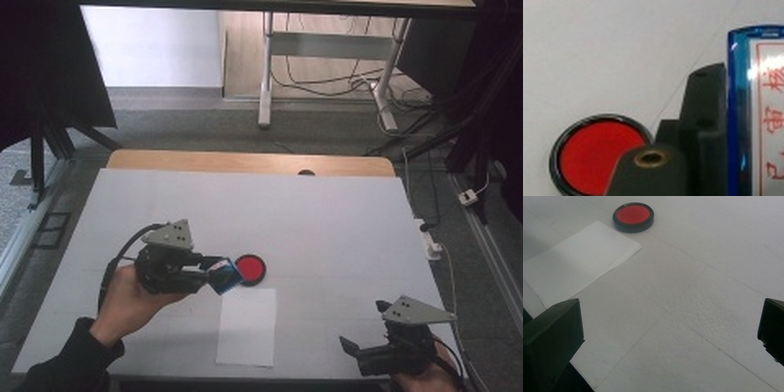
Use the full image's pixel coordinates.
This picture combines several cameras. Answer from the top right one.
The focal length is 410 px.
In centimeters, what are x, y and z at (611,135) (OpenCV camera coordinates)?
(-2.7, 2.6, 28.5)

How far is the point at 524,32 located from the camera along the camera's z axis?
36.2cm

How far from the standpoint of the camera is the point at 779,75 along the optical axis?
100mm

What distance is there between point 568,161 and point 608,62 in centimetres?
9.8

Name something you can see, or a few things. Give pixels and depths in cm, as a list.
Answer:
- stamp (773, 143): 9.5 cm

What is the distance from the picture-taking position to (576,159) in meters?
0.28

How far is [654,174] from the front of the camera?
7.7 cm

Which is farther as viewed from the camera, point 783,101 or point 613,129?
point 613,129

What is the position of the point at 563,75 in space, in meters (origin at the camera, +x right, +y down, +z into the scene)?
(-0.067, -0.016, 0.334)

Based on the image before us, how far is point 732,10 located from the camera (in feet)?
1.25

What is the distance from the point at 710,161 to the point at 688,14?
0.997 ft

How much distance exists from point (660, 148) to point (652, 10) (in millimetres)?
307

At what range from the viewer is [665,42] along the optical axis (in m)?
0.35

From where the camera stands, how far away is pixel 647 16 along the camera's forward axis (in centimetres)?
37.5

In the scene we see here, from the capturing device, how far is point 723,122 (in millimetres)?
89

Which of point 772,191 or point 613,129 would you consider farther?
point 613,129

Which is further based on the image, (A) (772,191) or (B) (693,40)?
(B) (693,40)

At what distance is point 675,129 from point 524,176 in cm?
20.9
